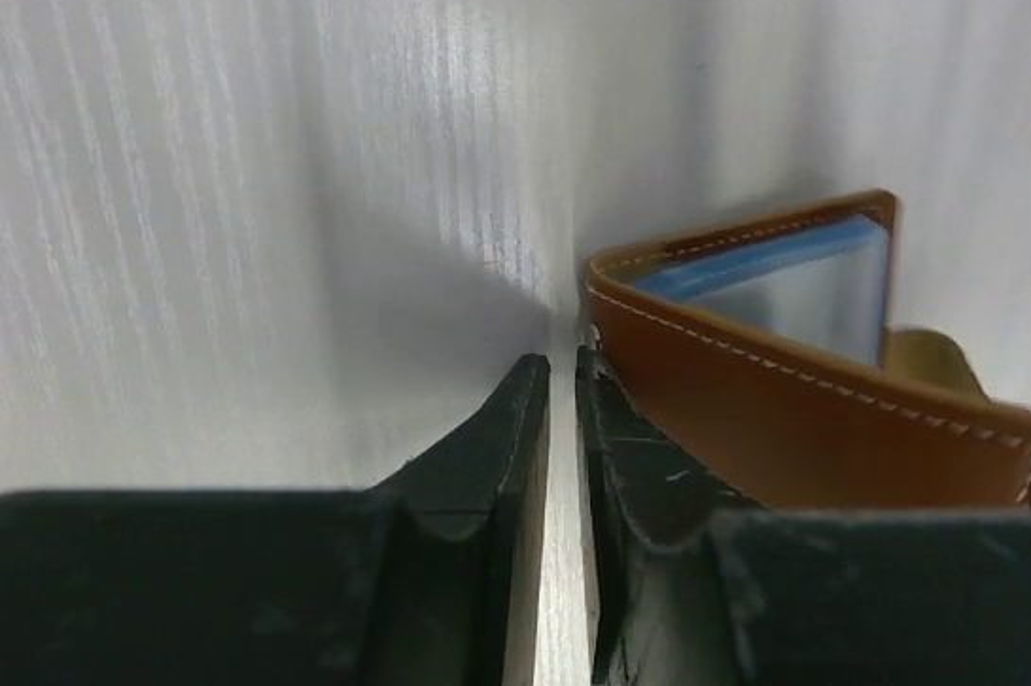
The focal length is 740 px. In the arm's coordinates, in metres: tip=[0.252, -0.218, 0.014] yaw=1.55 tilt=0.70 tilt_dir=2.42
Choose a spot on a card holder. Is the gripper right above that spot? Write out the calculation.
Card holder: pixel (803, 424)
Going straight down, the gripper lands at: (552, 363)
Offset right in the picture ≈ 0.014 m
Offset up in the picture ≈ 0.011 m, ignoring height (the point only appears below the landing spot because of the viewpoint)
Picture right, in the arm's axes = (cos(yaw), sin(yaw)) = (cos(1.55), sin(1.55)) = (0.021, 1.000)
Picture up, in the arm's axes = (-sin(yaw), cos(yaw)) = (-1.000, 0.021)
Move = offset right · picture right + offset up · picture up = 0.014 · (0.021, 1.000) + 0.011 · (-1.000, 0.021) = (-0.011, 0.014) m
Target = tip + move = (0.252, -0.218) + (-0.011, 0.014) = (0.241, -0.204) m
Length of the move = √((-0.011)² + 0.014²) = 0.018 m
Lined up (within 0.02 m)? 0.018 < 0.02, so yes
